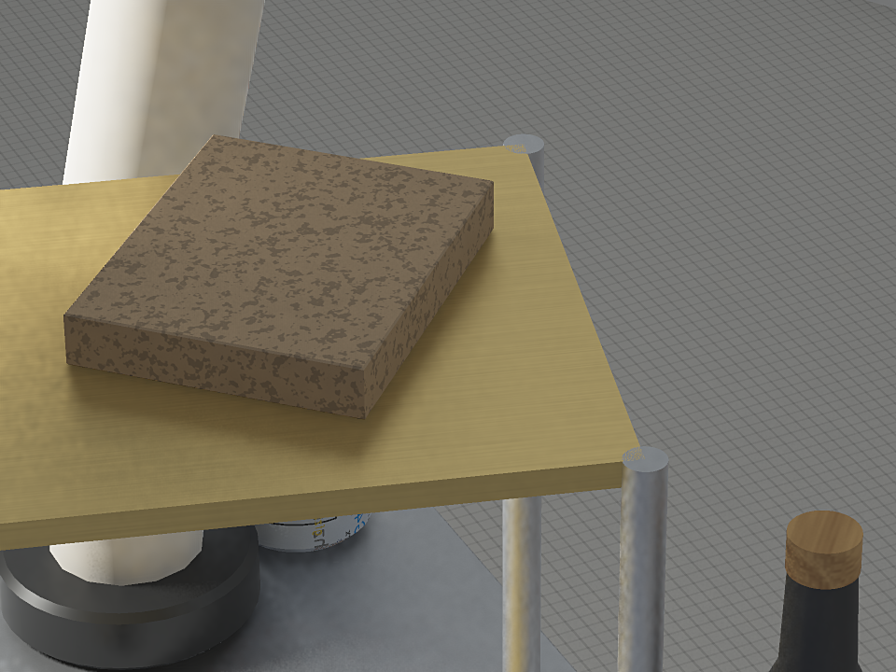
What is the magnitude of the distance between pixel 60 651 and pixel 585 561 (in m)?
1.67

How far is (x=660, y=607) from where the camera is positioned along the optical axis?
1545 millimetres

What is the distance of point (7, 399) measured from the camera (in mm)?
1554

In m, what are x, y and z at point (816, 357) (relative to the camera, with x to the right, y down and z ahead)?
(0.369, 0.021, 3.888)

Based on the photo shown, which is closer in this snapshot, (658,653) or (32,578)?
(658,653)

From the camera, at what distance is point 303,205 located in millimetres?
1636

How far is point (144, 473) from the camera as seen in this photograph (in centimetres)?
150.8

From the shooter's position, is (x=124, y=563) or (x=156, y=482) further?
(x=124, y=563)

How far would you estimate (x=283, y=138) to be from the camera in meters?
4.28

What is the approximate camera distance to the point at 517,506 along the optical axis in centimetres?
182.3

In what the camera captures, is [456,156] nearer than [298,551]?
Yes

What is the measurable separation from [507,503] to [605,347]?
2085 mm

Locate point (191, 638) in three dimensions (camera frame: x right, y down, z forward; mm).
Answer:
(-129, 152, 1948)

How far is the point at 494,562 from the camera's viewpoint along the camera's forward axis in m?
3.59

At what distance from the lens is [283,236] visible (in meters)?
1.61

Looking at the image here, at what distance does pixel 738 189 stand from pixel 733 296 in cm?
22.4

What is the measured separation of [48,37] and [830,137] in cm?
91.9

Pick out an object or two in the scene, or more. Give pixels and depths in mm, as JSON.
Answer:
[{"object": "box", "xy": [282, 275], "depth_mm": 1587}]
